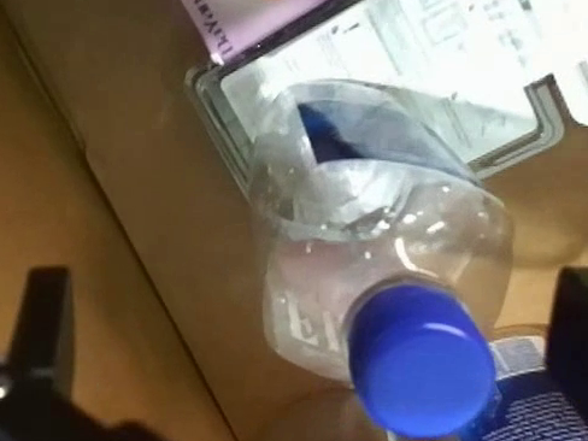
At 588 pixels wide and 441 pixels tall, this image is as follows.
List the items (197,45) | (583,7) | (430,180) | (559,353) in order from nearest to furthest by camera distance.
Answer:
(559,353) < (430,180) < (583,7) < (197,45)

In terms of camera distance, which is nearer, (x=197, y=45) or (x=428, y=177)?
(x=428, y=177)

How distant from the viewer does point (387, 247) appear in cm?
22.9

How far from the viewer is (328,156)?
24.8cm

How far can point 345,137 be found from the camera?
0.264m

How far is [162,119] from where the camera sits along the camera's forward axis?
386 mm

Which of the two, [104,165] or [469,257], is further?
[104,165]

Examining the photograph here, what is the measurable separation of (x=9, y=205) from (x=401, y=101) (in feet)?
0.523

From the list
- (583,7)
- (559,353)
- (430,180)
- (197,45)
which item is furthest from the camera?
(197,45)

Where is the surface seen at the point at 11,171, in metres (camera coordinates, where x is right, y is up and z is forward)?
(-0.100, 0.017, 0.303)

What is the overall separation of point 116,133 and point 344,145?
161 mm

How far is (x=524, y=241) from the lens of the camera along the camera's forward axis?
412 mm

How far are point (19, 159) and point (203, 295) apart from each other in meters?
0.130

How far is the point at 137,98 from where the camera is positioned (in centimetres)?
38.2

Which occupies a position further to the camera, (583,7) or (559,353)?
(583,7)

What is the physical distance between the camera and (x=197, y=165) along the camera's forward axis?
394 millimetres

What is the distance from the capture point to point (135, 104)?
15.07 inches

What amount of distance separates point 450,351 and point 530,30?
192 millimetres

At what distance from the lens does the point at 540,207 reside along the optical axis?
0.406m

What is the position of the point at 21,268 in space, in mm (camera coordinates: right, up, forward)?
(-89, -16, 278)

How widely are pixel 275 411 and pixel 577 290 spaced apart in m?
0.295

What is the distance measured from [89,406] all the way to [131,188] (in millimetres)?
136

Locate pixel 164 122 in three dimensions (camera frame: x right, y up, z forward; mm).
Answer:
(-57, 44, 386)
